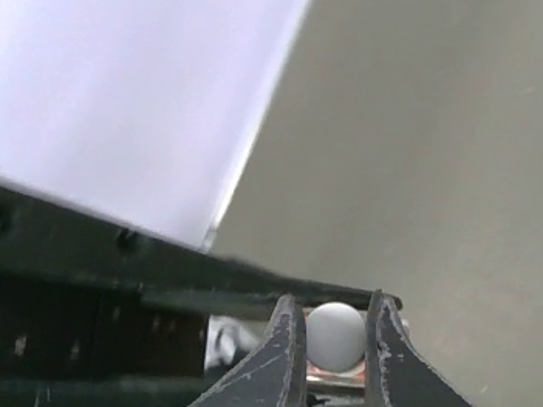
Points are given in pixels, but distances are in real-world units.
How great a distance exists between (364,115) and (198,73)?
0.26 metres

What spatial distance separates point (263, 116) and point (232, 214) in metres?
0.14

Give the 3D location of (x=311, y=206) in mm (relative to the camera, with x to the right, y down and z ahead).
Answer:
(50, 4, 737)

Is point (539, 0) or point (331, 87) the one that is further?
point (331, 87)

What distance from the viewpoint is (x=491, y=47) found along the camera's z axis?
607 mm

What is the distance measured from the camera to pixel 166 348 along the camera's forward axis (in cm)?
20.8

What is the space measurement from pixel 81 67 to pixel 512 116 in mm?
494

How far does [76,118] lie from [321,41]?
1.036ft

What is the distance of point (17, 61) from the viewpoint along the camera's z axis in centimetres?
70.7

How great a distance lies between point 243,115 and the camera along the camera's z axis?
88.2cm

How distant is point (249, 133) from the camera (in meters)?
0.85

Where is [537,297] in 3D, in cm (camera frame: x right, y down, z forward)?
(23.8, 8.5, 51.5)

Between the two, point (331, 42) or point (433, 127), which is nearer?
point (433, 127)

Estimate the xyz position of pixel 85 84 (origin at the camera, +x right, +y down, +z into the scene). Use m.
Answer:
(-0.217, -0.141, 0.759)

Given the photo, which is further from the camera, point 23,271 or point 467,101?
point 467,101

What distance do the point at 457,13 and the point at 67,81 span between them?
0.45 m

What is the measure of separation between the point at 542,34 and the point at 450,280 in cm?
25.9

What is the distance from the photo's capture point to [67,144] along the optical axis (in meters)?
0.77

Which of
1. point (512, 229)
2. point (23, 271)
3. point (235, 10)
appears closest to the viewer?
point (23, 271)

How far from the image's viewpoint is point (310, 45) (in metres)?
0.80

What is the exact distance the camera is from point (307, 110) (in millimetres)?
778

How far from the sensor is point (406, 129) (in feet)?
2.17

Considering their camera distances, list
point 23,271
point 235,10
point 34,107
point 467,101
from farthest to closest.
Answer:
point 235,10 → point 34,107 → point 467,101 → point 23,271
